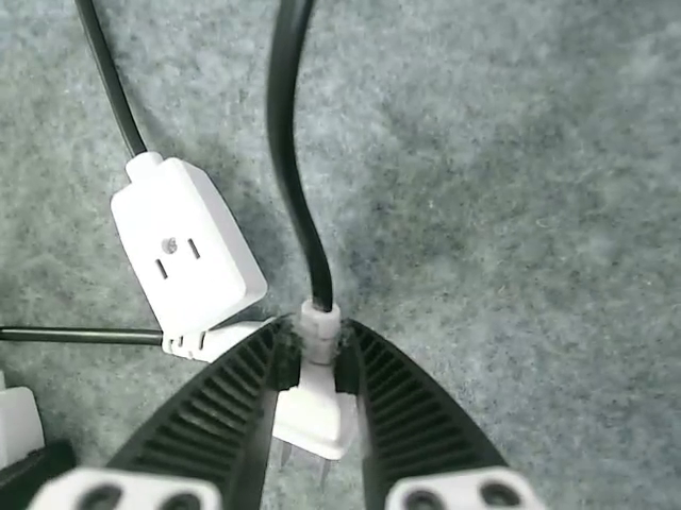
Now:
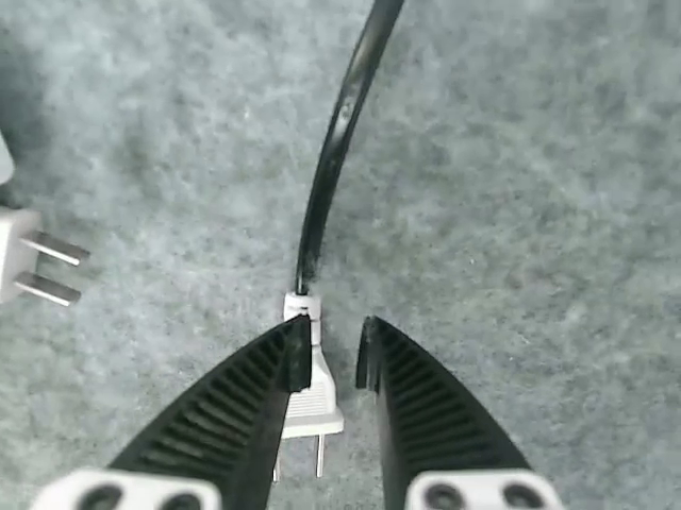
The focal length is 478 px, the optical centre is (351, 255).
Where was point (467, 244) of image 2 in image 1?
[645, 268]
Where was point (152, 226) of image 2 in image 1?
[369, 309]
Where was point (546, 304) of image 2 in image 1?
out of view
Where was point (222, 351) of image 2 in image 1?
hidden
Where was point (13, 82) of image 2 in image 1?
[261, 222]
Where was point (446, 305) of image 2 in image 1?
[641, 329]
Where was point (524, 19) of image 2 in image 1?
[637, 80]
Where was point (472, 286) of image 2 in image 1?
[662, 306]
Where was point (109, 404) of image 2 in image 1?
[347, 483]
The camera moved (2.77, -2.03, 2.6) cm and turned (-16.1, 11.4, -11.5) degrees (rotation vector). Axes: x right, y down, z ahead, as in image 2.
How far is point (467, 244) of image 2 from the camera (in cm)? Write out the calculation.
Match in image 1: (645, 268)
Lens distortion: small
With the camera's turn undone = (645, 268) rotated by (16.1, -11.4, 11.5) degrees = (536, 183)
Disparity in x = 536 - 467 = 69 px
Pixels from centre = 536 - 351 = 185 px
Depth = (focal length × move right - pixels from centre × move ahead) / disparity = (478 × 2.77 - 185 × 2.6) / 69 = (1324.06 - 481) / 69 = 843.06 / 69 = 12.2 cm
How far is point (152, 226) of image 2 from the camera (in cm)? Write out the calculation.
Match in image 1: (369, 309)
Lens distortion: small
With the camera's turn undone = (369, 309) rotated by (16.1, -11.4, 11.5) degrees = (275, 167)
Disparity in x = 275 - 152 = 123 px
Pixels from centre = 275 - 351 = -76 px
Depth = (focal length × move right - pixels from centre × move ahead) / disparity = (478 × 2.77 - (-76) × 2.6) / 123 = (1324.06 - (-197.6)) / 123 = 1521.66 / 123 = 12.4 cm
